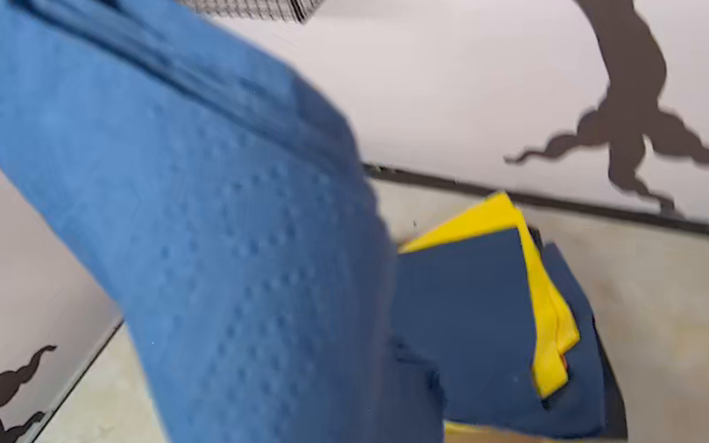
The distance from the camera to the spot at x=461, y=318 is 603 mm.
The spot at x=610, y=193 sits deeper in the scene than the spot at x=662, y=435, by 180 mm.
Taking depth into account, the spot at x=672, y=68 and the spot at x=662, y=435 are 317 mm apart.
